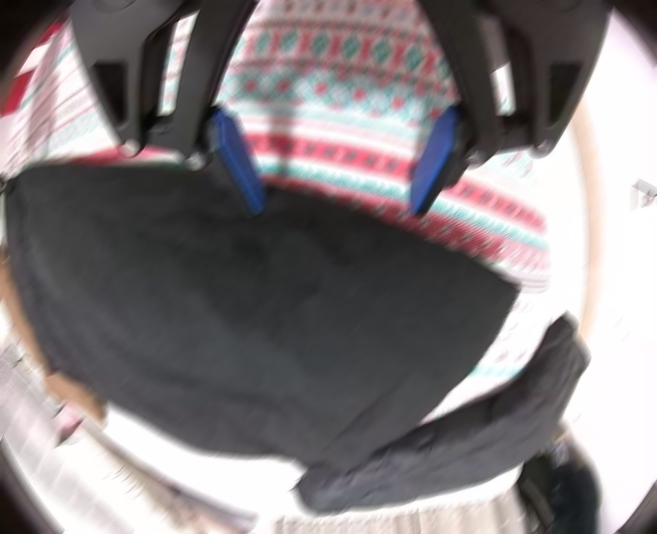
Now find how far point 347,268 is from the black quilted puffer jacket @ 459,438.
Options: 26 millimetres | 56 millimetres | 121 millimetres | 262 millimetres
262 millimetres
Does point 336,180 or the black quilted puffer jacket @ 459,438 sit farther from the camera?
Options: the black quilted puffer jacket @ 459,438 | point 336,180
the black quilted puffer jacket @ 459,438
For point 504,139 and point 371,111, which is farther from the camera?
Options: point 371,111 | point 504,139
point 371,111
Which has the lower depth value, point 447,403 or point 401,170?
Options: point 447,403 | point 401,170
point 401,170
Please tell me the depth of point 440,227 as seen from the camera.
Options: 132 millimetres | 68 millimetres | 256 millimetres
132 millimetres
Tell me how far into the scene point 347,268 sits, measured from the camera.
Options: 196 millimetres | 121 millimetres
121 millimetres
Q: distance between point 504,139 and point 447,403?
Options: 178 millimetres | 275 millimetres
275 millimetres
